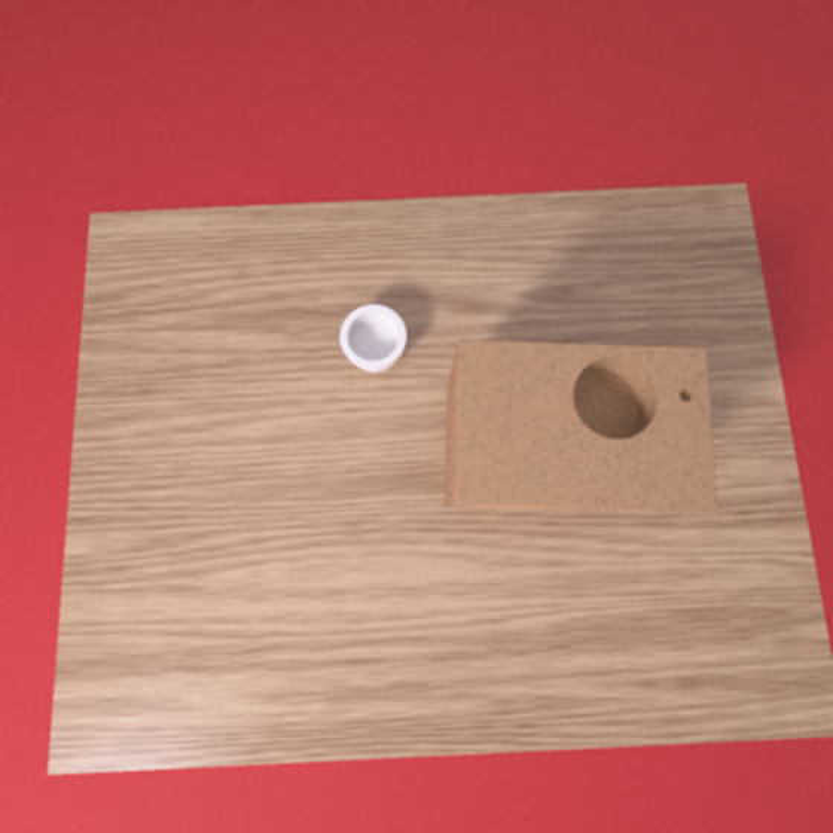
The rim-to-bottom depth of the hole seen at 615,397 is 0.016 m.
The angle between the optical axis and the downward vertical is 10°.
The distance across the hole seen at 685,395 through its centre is 0.004 m.
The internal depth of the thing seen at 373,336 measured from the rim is 0.012 m.
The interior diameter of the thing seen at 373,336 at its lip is 0.026 m.
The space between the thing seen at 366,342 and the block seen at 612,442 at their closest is 0.027 m.
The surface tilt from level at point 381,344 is 0°.
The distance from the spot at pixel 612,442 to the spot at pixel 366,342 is 0.132 m.
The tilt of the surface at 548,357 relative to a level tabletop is 0°.
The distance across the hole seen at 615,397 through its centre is 0.030 m.
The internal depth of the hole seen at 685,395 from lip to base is 0.004 m.
